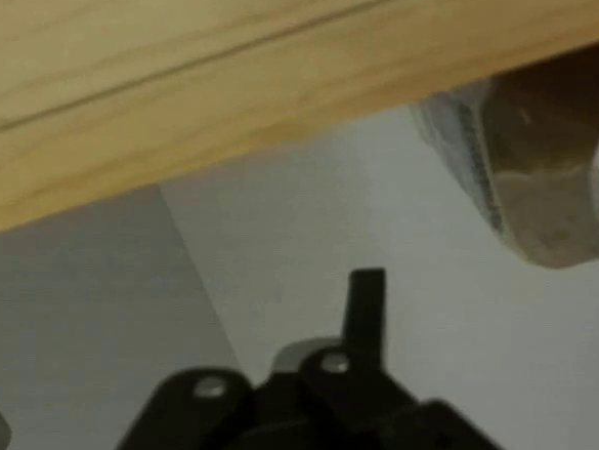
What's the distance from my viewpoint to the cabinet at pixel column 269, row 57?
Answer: 121 mm.
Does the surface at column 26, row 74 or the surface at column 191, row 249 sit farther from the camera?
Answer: The surface at column 191, row 249.
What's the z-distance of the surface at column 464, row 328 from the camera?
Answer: 438 mm.
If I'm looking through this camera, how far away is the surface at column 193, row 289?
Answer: 436 mm.
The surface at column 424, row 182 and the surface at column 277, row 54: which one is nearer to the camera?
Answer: The surface at column 277, row 54.
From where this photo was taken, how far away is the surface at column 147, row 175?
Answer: 133 mm.
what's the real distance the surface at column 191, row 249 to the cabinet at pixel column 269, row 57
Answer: 329 mm.
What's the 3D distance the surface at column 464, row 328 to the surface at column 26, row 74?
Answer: 350 mm.
